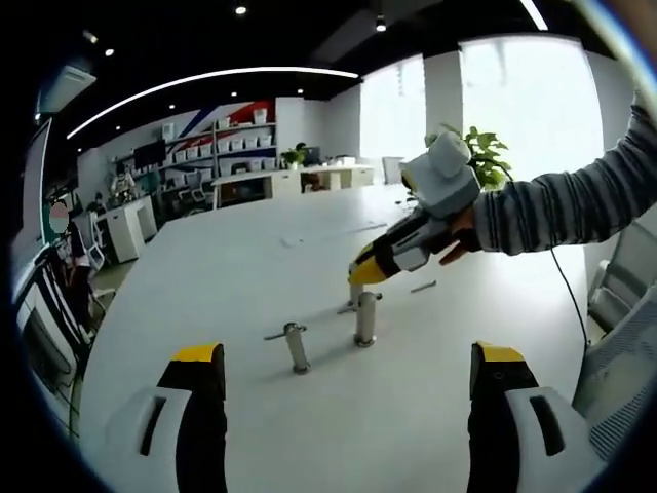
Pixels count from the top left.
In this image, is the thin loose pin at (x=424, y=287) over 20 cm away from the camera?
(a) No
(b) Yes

(b)

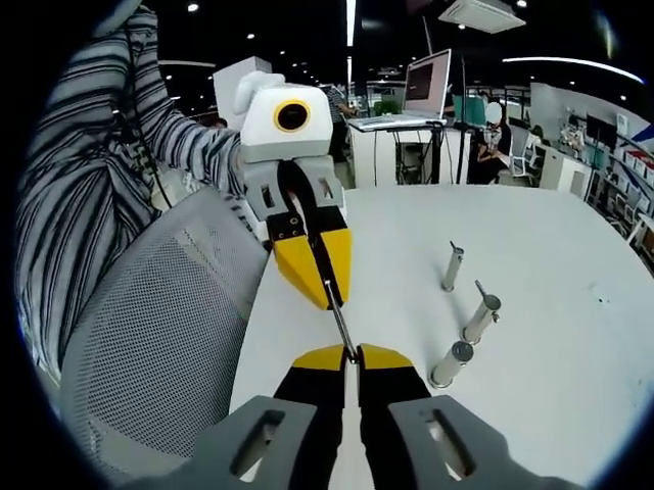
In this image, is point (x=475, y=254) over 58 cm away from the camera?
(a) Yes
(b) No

(b)

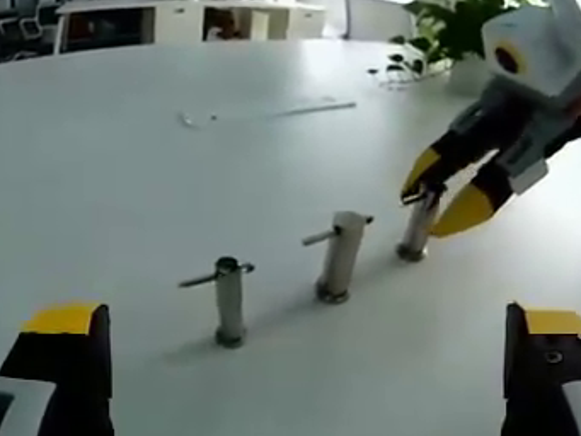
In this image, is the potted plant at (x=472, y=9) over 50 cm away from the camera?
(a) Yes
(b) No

(a)

